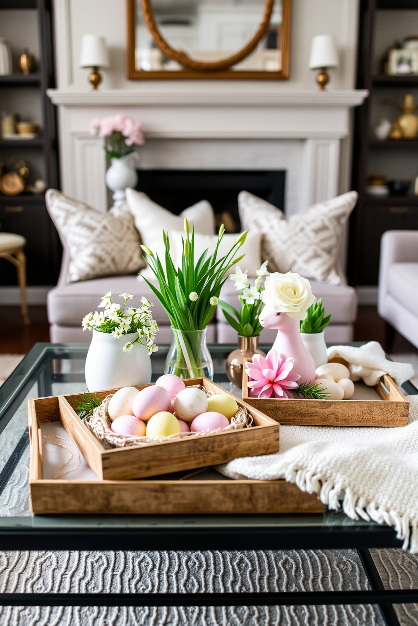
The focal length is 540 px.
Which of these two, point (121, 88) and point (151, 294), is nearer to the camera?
point (151, 294)

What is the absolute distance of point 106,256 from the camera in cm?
259

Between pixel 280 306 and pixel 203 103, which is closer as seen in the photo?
pixel 280 306

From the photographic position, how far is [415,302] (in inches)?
97.0

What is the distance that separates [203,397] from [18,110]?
3.72m

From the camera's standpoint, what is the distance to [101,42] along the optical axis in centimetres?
346

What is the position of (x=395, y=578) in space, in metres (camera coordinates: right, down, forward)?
(0.42, 0.60, 1.23)

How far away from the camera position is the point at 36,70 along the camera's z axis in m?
3.85

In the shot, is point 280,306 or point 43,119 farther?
point 43,119

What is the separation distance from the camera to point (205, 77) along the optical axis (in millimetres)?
3680

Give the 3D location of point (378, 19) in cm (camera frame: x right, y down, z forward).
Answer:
(123, -214, 394)

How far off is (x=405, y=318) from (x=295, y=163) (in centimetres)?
171

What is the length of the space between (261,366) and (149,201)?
1898 millimetres

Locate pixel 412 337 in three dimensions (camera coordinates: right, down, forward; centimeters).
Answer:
(95, 12, 254)

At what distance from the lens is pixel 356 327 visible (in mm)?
3453

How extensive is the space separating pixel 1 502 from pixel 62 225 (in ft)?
6.32

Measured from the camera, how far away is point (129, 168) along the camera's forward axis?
358cm

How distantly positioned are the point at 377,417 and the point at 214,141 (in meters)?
3.11

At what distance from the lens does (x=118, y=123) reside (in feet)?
11.4

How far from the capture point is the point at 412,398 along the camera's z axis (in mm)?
1248

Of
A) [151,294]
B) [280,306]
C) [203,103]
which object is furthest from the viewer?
[203,103]

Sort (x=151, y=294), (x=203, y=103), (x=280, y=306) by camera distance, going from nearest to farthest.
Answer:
1. (x=280, y=306)
2. (x=151, y=294)
3. (x=203, y=103)

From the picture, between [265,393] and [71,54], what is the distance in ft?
11.1
